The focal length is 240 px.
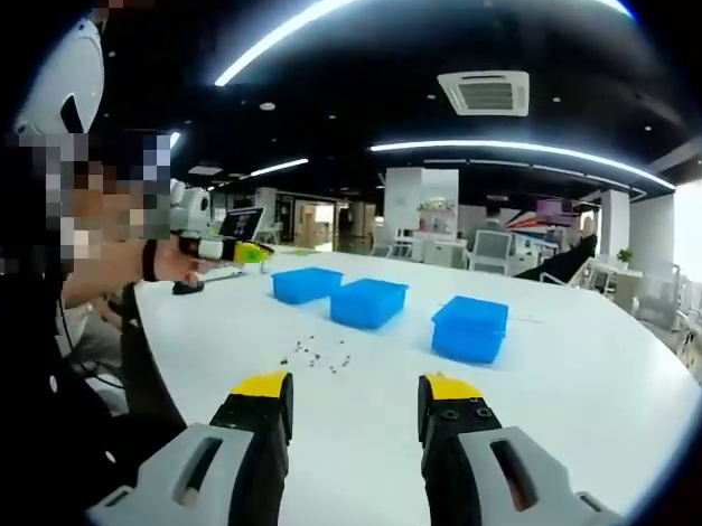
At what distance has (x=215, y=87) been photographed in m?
1.93

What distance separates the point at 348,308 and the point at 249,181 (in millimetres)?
5230

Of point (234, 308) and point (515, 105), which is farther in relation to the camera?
point (515, 105)

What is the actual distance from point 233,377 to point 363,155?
4.72m

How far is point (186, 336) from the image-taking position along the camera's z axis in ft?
1.06

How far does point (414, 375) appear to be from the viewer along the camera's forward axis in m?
0.28

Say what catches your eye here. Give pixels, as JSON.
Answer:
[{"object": "white desk", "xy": [573, 364]}]

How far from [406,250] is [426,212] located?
781 millimetres

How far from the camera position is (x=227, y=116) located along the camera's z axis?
270.1cm

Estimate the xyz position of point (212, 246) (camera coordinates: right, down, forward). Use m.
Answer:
(-0.185, -0.022, 0.276)

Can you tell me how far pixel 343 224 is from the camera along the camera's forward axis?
4.58m

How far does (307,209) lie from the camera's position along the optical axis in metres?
4.64

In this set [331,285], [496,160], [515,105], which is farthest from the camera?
[496,160]

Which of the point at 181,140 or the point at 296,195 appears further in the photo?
the point at 296,195

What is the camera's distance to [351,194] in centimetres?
452.1

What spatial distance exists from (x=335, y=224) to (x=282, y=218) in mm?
1129

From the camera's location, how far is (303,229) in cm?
468.5

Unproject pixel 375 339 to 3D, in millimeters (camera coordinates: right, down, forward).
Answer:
(42, 130, 384)
